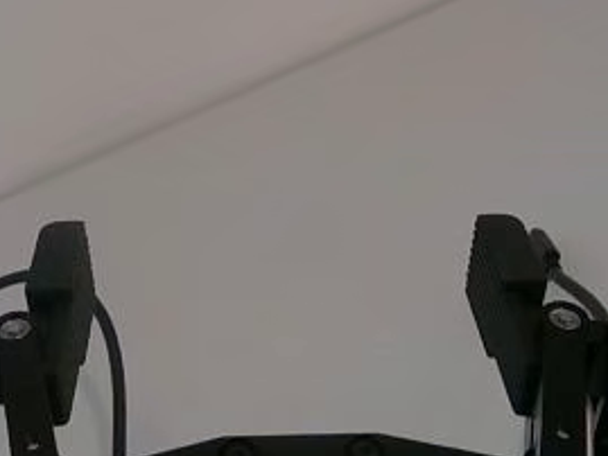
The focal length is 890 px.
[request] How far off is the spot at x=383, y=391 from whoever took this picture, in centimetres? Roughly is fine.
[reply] The distance between the lens and the spot at x=383, y=391 is 34 centimetres.
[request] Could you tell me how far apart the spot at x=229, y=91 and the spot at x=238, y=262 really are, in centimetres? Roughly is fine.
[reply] The vector from the spot at x=229, y=91 to the spot at x=238, y=262 has a length of 16 centimetres.
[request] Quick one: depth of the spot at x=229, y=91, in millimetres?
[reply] From where the picture was taken, the spot at x=229, y=91 is about 547 millimetres away.
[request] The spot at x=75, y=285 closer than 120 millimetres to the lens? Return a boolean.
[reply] false
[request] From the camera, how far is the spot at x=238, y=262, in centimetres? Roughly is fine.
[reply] The spot at x=238, y=262 has a depth from the camera of 43 centimetres.
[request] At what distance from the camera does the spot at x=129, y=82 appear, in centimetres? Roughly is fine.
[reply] The spot at x=129, y=82 appears at a camera distance of 50 centimetres.
